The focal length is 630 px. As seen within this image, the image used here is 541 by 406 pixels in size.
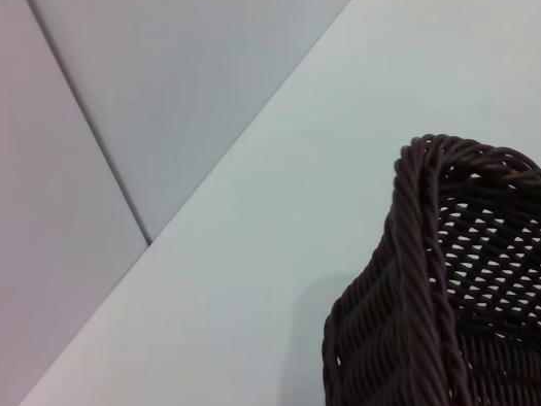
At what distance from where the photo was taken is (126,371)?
453mm

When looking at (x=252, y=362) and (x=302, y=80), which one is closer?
(x=252, y=362)

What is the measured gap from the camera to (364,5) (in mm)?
662

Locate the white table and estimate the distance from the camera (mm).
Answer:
(273,246), 502 mm

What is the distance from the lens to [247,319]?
46.6 cm

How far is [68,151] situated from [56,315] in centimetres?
12.4

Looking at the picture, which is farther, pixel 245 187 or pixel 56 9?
pixel 245 187

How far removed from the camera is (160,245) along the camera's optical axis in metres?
0.514

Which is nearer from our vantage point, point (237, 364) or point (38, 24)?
point (38, 24)

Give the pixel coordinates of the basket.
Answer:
(478, 308)

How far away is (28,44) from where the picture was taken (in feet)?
1.110

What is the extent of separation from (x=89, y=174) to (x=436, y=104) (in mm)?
319

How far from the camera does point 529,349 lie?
413mm

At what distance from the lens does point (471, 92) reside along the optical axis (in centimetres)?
57.5

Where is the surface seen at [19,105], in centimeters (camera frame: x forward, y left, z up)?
(34.8, 13.6, 5.3)

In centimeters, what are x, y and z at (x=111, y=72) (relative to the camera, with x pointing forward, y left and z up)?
(39.7, 9.9, 8.2)

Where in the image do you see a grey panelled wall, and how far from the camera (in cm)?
(119, 60), 39.9 cm

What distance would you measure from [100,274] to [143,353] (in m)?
0.067

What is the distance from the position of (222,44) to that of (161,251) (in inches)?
6.74

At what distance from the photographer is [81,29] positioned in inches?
14.32
